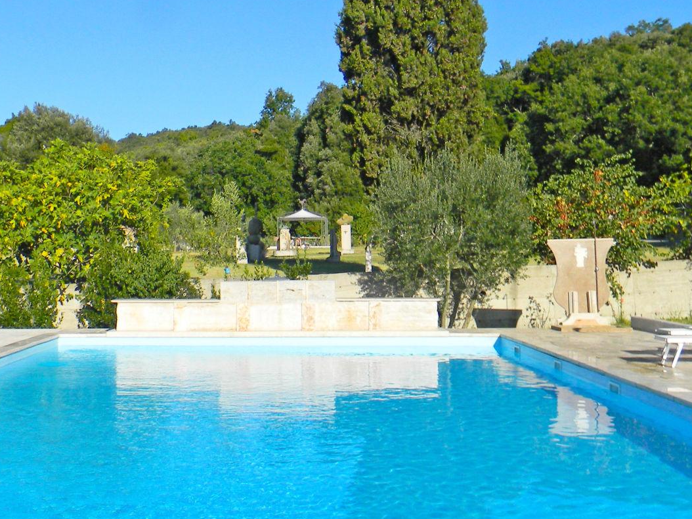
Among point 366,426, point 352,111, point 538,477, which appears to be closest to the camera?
point 538,477

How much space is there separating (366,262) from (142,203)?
47.1 feet

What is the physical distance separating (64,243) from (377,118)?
27.9ft

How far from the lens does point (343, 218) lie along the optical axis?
39.6m

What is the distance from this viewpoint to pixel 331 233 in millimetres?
36782

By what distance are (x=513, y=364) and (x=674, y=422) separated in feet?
15.2

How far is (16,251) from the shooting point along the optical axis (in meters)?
16.1

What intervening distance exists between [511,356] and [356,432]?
19.1 ft

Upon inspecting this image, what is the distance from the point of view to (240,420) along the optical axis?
8898 millimetres

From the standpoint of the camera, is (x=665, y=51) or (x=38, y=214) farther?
(x=665, y=51)

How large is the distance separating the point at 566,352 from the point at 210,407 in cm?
496

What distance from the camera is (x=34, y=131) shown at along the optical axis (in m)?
48.9

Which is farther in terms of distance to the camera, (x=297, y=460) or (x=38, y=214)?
(x=38, y=214)

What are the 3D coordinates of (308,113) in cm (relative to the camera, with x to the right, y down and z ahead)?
(-215, -821, 4871)

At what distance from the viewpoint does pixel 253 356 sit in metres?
13.5

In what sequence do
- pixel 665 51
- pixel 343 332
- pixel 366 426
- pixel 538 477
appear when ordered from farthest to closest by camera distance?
pixel 665 51, pixel 343 332, pixel 366 426, pixel 538 477

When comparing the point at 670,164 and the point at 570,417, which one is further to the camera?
the point at 670,164

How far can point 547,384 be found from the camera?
1139cm

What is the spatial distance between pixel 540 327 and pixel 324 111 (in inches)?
1219

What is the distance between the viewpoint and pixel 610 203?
57.1ft

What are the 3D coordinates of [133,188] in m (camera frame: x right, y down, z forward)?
(-4.11, -1.37, 16.53)

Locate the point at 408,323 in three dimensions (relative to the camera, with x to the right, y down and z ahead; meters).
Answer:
(1.04, 1.09, 15.24)

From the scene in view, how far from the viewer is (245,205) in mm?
50320
